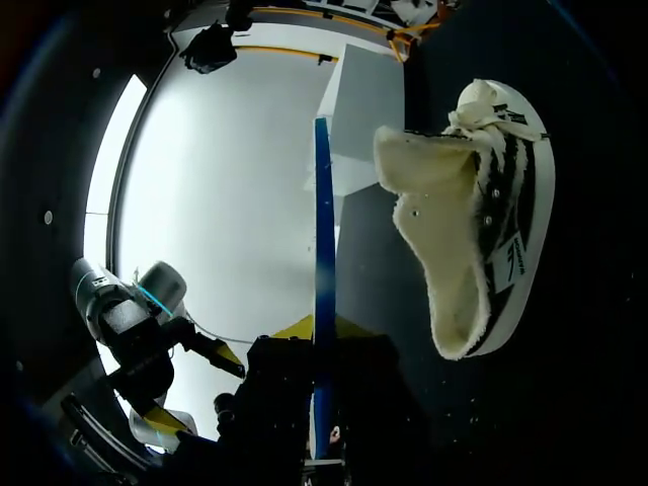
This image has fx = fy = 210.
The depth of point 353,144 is 0.33 metres.
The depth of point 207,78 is 1.28 metres.
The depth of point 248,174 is 1.43 metres.
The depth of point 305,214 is 1.53 metres.
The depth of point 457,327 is 0.15 metres.
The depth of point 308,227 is 1.54 metres.
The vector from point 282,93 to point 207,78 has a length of 0.77 metres.
